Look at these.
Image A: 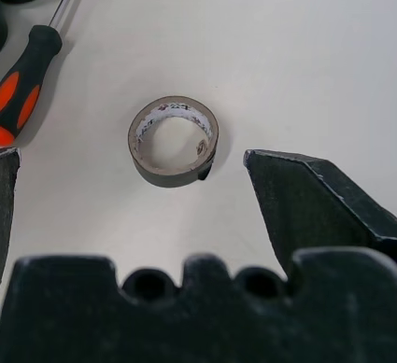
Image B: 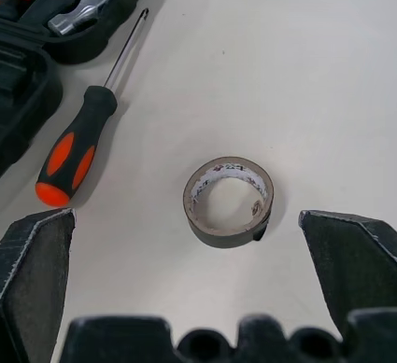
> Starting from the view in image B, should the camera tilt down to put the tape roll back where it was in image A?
Yes
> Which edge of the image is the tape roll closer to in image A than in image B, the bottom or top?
Top
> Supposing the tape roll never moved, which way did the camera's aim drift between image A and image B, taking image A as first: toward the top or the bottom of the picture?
The top
